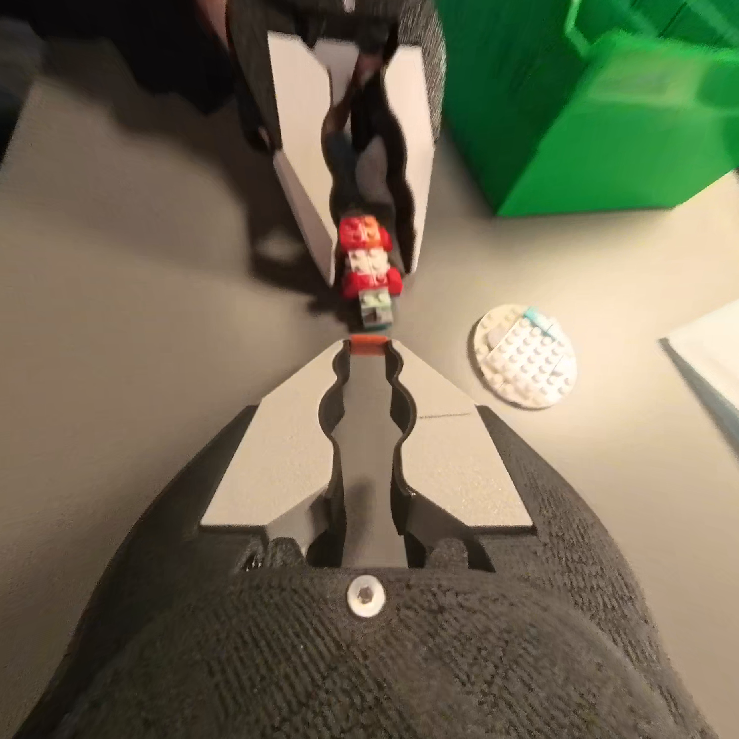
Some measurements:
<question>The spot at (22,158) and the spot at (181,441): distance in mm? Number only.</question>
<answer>187</answer>
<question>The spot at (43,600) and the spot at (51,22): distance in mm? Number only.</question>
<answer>325</answer>
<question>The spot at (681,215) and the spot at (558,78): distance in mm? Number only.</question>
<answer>209</answer>
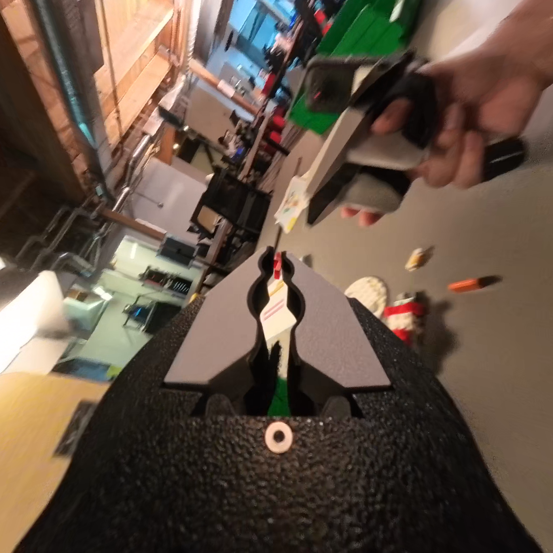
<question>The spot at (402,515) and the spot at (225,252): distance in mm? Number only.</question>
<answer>2655</answer>
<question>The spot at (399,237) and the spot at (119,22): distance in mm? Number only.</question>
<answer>6365</answer>
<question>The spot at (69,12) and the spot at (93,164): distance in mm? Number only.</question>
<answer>2156</answer>
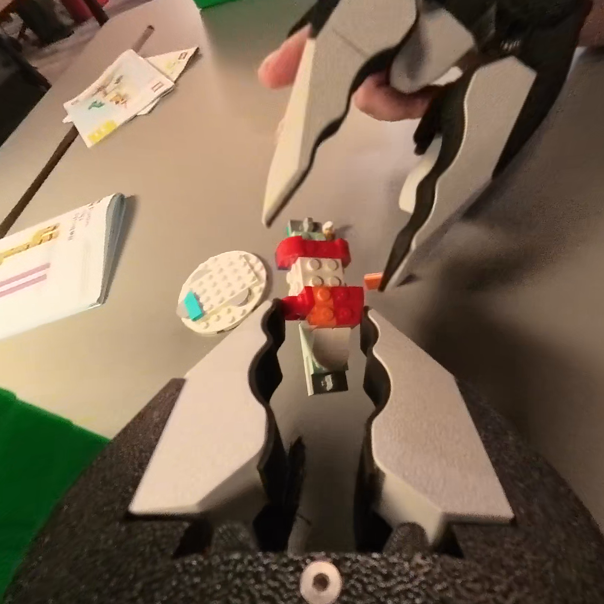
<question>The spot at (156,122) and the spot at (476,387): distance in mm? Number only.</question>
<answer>433</answer>
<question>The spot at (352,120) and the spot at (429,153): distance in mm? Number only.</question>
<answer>137</answer>
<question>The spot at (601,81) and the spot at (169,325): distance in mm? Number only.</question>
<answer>315</answer>
